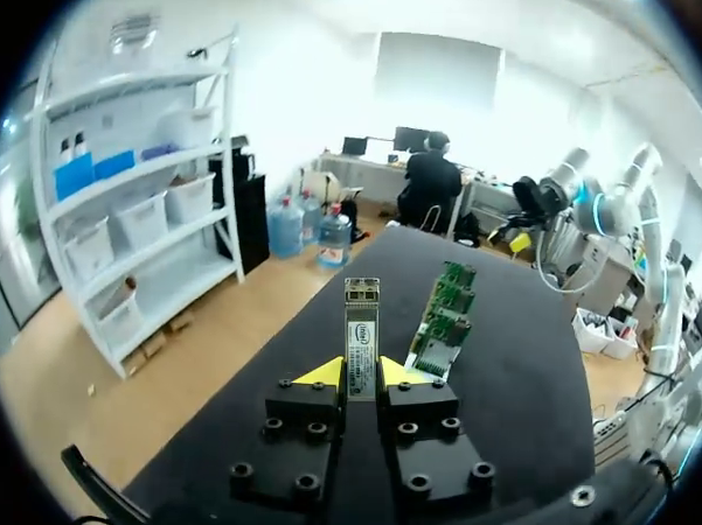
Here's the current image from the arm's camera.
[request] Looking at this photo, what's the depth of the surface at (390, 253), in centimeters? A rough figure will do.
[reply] 73 centimeters.
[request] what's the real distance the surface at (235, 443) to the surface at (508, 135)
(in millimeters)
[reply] 3340 millimeters.
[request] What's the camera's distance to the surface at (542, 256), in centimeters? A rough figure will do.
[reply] 228 centimeters.
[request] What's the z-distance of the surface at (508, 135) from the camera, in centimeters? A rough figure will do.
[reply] 221 centimeters.
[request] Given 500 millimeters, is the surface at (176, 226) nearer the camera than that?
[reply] No.
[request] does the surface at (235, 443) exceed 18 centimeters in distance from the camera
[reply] Yes.
